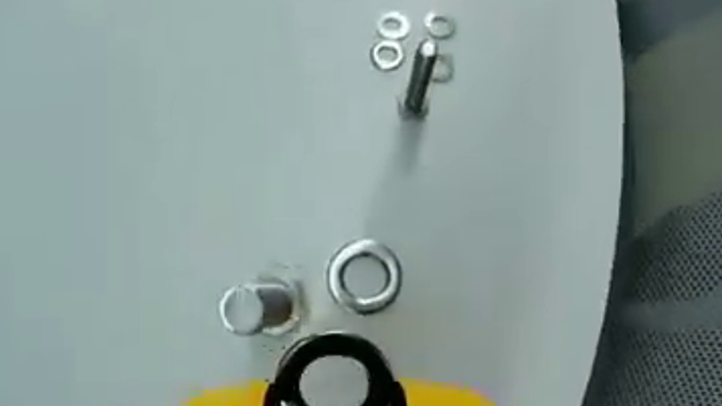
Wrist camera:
Judging by the image, how wide do you think the shiny steel washer @ 356,249 is?
Options: 36mm | 10mm | 19mm
36mm
How long would a straight line from the silver steel washer @ 389,55 to the shiny steel washer @ 356,249 be?
Options: 30mm | 58mm | 112mm
112mm
